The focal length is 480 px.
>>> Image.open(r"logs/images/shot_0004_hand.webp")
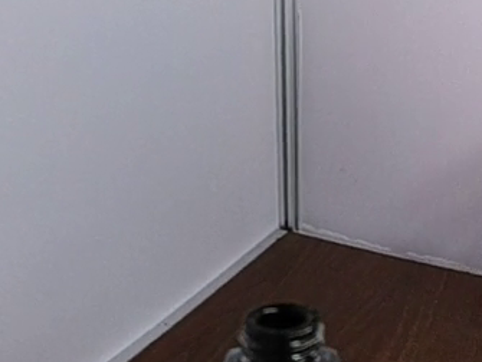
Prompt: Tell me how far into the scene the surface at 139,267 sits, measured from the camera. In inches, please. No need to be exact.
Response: Approx. 25 inches

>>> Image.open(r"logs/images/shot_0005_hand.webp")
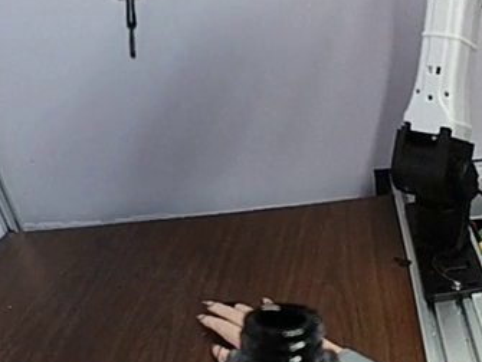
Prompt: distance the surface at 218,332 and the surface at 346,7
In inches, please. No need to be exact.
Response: Approx. 18 inches

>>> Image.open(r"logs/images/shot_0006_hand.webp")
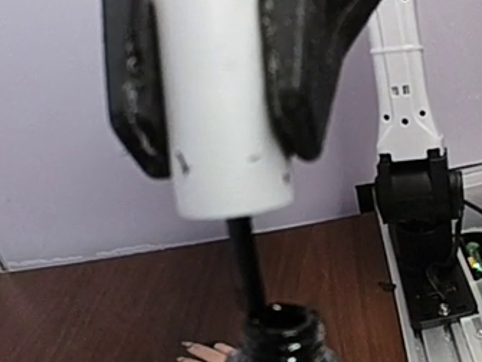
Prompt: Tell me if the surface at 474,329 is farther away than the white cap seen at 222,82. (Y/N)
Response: Y

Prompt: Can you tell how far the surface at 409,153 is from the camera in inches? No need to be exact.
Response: Approx. 17 inches

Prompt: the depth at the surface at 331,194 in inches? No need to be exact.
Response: Approx. 29 inches

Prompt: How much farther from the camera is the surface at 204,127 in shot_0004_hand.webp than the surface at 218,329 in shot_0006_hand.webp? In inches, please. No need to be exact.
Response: 6 inches

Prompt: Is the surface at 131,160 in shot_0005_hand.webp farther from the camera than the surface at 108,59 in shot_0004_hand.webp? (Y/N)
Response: Y

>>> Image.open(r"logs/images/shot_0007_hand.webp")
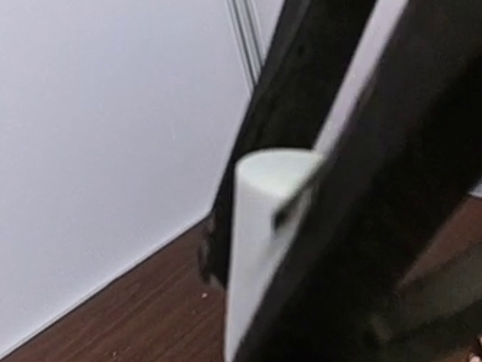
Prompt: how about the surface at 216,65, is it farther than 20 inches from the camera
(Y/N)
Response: Y

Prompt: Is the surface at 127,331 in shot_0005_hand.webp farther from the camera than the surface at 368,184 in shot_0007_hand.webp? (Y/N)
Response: Y

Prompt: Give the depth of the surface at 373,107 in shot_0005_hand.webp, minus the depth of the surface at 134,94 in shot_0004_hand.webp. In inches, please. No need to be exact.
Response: 5 inches

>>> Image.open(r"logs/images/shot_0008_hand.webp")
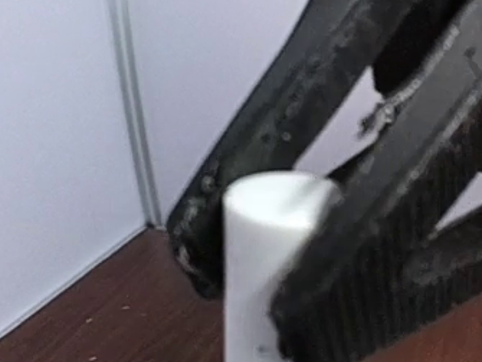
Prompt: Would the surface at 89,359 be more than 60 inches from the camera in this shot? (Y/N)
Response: N

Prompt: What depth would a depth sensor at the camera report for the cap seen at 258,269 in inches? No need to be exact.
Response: Approx. 2 inches

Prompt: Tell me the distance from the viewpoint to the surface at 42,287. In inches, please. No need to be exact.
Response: Approx. 29 inches

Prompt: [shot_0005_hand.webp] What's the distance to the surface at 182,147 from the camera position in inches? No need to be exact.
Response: Approx. 30 inches

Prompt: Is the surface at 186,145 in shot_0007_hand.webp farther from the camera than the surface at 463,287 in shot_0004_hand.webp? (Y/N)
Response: Y

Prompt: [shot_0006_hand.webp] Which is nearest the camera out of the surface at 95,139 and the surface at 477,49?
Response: The surface at 477,49

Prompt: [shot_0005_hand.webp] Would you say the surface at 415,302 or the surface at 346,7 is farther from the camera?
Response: The surface at 346,7

